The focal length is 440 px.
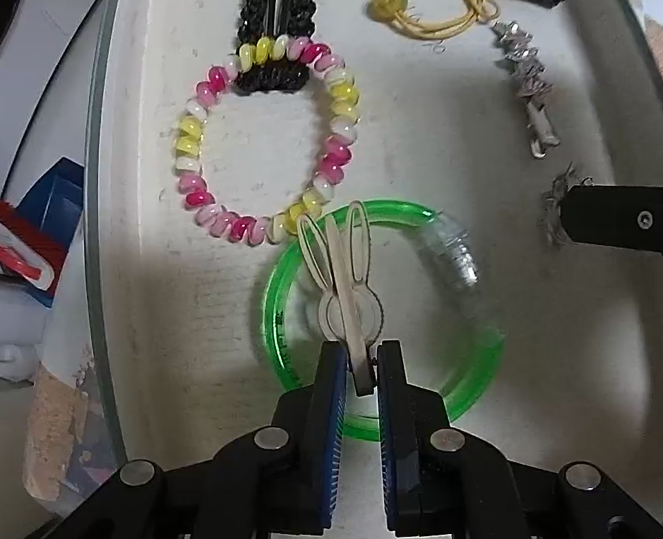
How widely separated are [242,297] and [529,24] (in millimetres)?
168

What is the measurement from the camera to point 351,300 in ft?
0.441

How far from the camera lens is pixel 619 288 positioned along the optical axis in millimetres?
148

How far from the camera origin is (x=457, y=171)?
5.91 inches

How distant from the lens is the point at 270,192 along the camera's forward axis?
14.8 centimetres

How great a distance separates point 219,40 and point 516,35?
0.411 feet

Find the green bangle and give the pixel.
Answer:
(289, 326)

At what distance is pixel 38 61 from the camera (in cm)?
65.6

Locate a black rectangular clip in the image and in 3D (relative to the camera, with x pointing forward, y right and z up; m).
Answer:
(282, 8), at (0.148, -0.021, 0.101)

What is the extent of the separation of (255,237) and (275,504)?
8.9cm

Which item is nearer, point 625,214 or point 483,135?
point 625,214

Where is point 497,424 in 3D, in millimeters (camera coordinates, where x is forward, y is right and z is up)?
(143, 59, -57)

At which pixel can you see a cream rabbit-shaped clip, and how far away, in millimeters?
(342, 276), 135 millimeters

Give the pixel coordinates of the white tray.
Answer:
[119,128]

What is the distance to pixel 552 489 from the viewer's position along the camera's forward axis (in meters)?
0.068

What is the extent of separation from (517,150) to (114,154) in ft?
0.482

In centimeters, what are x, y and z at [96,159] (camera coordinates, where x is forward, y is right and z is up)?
(12.0, -7.5, 3.3)

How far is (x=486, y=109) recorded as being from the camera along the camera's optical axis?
15.3cm

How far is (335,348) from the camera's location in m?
0.118

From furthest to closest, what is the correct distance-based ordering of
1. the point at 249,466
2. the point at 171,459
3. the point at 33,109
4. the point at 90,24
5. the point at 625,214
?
the point at 90,24 > the point at 33,109 > the point at 171,459 > the point at 625,214 > the point at 249,466

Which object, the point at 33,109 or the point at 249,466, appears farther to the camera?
the point at 33,109
